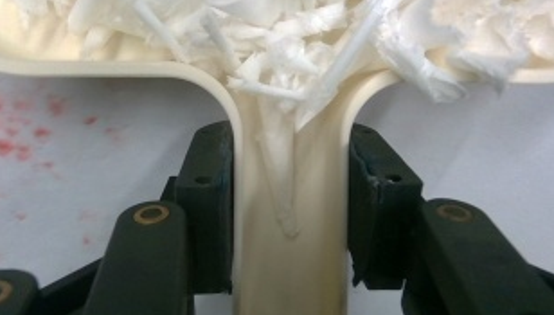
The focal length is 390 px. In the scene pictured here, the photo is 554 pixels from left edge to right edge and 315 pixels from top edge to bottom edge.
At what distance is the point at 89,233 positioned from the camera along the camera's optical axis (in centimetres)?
10.4

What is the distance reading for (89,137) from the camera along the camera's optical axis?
10.2 cm

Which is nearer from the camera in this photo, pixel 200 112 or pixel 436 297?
pixel 436 297

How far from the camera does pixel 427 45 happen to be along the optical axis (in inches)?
3.32

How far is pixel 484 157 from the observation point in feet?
0.374

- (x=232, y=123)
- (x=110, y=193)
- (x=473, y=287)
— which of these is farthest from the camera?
(x=110, y=193)

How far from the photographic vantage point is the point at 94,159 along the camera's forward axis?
10.2 cm

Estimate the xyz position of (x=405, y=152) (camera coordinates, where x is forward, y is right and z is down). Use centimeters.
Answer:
(11.1, 3.6, -0.1)

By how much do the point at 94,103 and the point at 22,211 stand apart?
3.5 centimetres

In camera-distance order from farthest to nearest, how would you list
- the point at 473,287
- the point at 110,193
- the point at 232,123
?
the point at 110,193 → the point at 232,123 → the point at 473,287

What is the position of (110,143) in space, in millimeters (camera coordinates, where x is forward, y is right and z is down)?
(103, -44, -4)

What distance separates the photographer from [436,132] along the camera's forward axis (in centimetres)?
11.2

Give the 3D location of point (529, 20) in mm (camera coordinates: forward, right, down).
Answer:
(89, 55, -30)

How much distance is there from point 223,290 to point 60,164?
0.060 metres

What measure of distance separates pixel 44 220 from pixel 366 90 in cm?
8.9

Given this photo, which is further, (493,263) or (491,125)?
(491,125)

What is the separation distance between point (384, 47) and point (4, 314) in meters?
0.079

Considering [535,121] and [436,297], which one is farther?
[535,121]

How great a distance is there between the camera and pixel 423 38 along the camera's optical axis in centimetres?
8.4

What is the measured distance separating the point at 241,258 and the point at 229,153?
0.025 m

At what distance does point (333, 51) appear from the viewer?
8.5 cm

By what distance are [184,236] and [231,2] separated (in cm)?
4.9

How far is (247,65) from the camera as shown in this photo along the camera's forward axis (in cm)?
8.4
